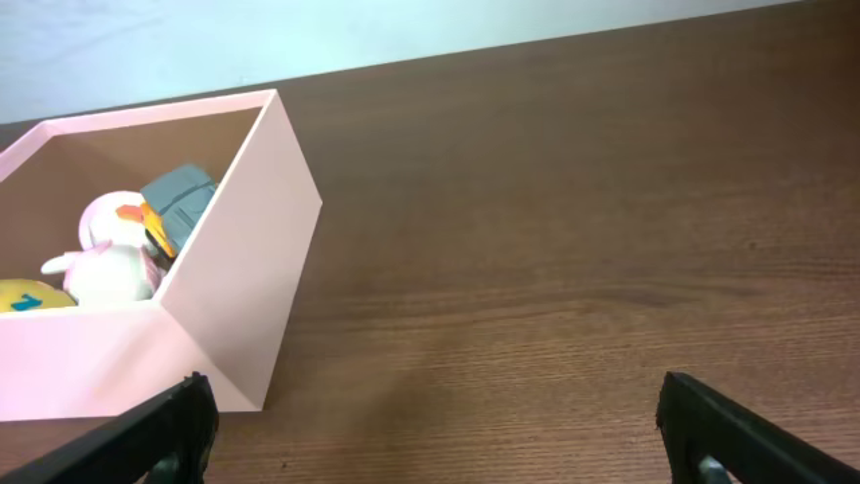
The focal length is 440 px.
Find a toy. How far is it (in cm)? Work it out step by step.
Location: (178, 195)
Edge pixels: (151, 238), (193, 165)
Span in pixels = sqrt((193 - 151)**2 + (238 - 165)**2) = 84 px
True span ~ 5.8 cm
Distance from the camera = focal length * true span / span in pixels = 440 * 5.8 / 84 = 30.4 cm
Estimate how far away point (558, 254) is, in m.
0.298
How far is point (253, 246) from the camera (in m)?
0.251
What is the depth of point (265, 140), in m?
0.278
